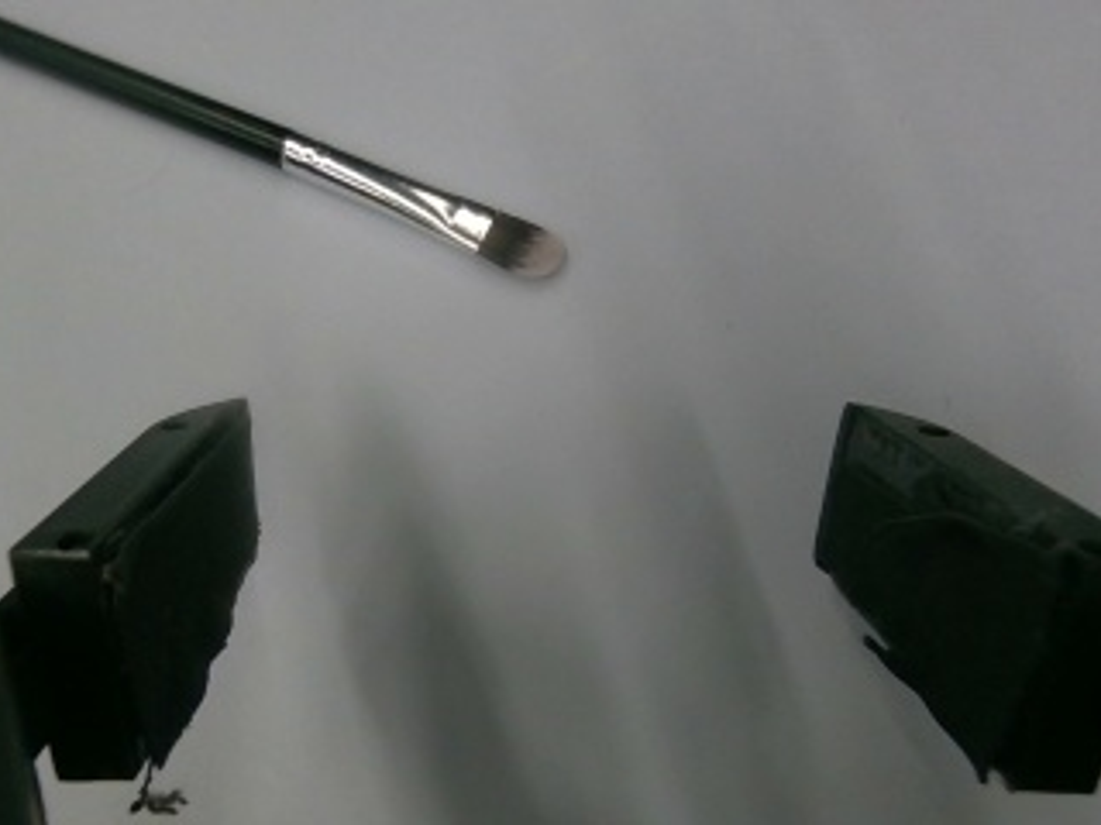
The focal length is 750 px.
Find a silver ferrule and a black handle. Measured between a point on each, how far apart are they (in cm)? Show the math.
Silver ferrule: pixel (424, 207), depth ≈ 13.7 cm
Black handle: pixel (252, 135), depth ≈ 14.1 cm
Difference in the image plane ≈ 3.6 cm
Depth difference = 14.1 - 13.7 = 0.4 cm
Distance = √(difference in the image plane² + depth difference²) = √(3.6² + 0.4²) = 3.6 cm
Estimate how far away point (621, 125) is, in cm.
14.0
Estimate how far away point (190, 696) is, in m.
0.076
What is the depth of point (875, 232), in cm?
13.2
